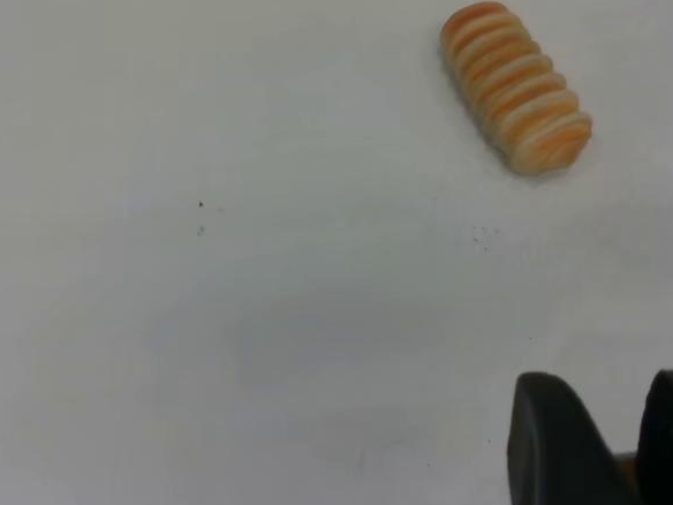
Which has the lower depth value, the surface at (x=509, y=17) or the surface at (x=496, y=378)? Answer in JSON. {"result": "surface at (x=496, y=378)"}
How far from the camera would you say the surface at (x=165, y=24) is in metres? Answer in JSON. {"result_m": 0.578}
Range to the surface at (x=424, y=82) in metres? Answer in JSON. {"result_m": 0.541}
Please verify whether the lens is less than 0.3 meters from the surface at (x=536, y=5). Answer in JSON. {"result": false}
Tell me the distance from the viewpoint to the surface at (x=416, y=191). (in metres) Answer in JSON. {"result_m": 0.497}
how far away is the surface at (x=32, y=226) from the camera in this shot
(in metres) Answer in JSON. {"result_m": 0.498}
